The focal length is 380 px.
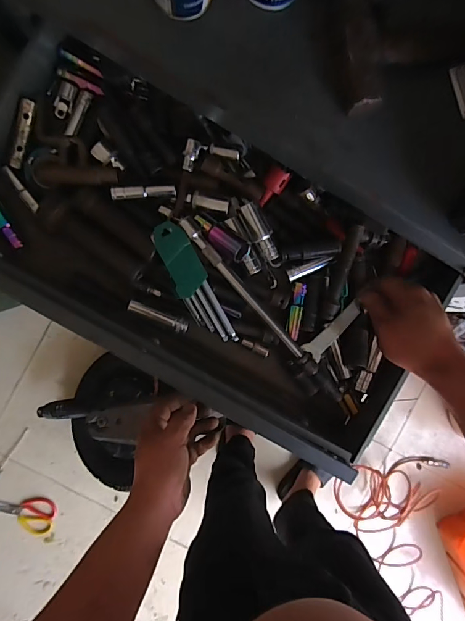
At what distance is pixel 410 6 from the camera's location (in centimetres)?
39.8

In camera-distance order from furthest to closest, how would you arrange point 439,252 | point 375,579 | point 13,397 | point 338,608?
1. point 13,397
2. point 375,579
3. point 439,252
4. point 338,608

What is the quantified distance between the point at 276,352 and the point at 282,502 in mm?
871

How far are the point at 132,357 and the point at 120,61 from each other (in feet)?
1.12

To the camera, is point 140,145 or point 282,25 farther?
point 140,145

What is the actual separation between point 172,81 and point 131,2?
0.08 m

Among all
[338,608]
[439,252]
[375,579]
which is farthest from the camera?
[375,579]

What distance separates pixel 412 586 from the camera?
4.099 feet

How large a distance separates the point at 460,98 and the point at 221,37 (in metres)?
0.26

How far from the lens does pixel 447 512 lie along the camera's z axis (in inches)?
47.74

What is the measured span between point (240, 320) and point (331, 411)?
0.18 metres

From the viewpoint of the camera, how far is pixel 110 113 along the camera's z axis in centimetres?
45.6

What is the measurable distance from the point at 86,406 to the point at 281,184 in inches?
34.67

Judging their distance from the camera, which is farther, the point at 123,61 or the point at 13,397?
the point at 13,397

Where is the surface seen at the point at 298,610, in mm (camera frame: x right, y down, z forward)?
(62, 285, 356)

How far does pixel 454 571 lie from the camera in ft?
4.08

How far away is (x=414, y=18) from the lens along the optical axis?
1.311ft

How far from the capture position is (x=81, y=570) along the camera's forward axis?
1.123 ft

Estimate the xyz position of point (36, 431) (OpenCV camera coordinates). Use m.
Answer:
(-0.610, 0.376, 1.171)

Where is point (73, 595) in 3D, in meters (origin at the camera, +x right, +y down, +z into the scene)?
(-0.139, 0.250, 0.330)

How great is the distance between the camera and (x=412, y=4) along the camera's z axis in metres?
0.40

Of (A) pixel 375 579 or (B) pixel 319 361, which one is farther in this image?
(A) pixel 375 579

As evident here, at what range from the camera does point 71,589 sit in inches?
13.09
